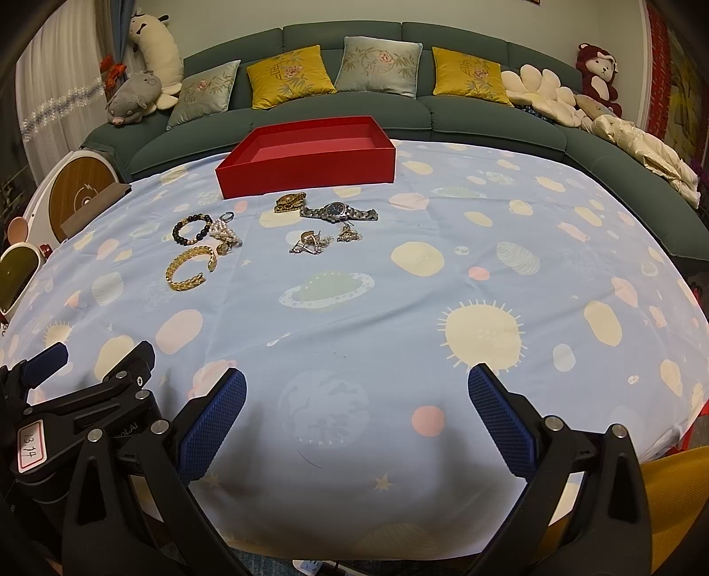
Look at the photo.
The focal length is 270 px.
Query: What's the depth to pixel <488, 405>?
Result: Approx. 8.7 cm.
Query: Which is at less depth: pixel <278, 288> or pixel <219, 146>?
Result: Pixel <278, 288>.
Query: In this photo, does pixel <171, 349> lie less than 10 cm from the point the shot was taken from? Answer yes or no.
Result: No.
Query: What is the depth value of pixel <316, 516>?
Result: Approx. 10.2 cm.
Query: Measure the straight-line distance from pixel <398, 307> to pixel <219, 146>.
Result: Approx. 108.3 cm.
